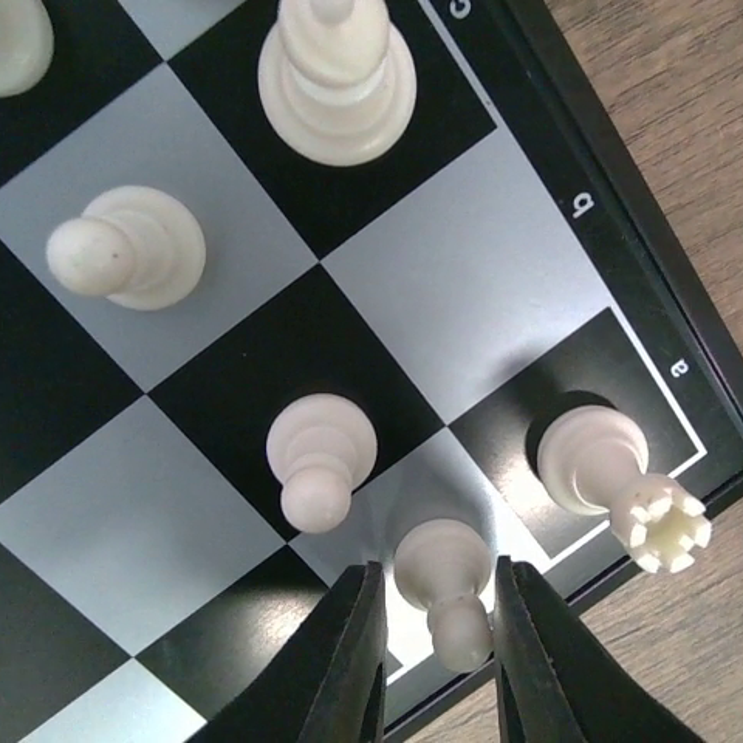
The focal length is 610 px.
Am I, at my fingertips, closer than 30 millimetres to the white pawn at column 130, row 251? No
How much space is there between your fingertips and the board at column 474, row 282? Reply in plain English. approx 49 millimetres
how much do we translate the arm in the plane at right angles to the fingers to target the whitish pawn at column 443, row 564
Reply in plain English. 0 millimetres right and 7 millimetres up, then it's aligned.
